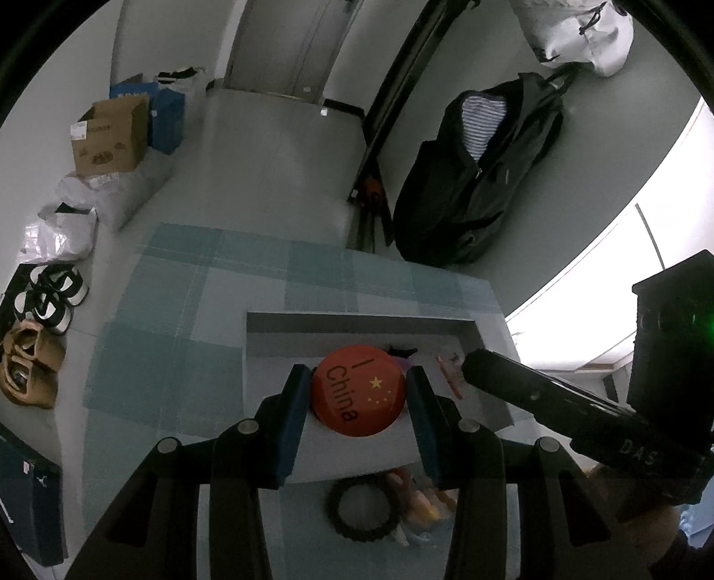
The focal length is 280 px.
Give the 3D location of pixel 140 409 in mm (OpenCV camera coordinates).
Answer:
(-149, 79, 135)

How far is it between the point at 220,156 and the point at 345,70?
1411mm

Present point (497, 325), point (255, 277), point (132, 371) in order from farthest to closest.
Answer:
1. point (497, 325)
2. point (255, 277)
3. point (132, 371)

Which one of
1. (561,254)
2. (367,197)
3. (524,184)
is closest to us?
(561,254)

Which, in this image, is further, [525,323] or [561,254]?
[525,323]

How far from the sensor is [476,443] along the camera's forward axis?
65mm

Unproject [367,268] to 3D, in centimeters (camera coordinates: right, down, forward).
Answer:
(1.1, -2.4, 30.5)

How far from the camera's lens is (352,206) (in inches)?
44.13

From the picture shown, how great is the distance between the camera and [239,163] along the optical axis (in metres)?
1.05

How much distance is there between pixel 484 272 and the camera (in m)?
0.54

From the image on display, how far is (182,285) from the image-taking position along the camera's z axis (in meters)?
0.21

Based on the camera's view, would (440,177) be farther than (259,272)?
Yes

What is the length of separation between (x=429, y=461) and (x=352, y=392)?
4.8cm

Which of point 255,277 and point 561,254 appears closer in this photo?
point 255,277

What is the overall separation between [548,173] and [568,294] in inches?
8.99

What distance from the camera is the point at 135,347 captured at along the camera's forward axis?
15.7 cm

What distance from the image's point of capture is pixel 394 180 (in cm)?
105.2

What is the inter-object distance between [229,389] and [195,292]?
89 mm

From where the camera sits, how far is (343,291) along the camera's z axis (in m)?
0.27

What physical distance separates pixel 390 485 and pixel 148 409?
176 mm

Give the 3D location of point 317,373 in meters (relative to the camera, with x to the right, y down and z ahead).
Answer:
(-0.018, 0.038, 0.122)

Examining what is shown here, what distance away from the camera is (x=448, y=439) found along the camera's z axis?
7.0 centimetres

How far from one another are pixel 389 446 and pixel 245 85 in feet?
8.29
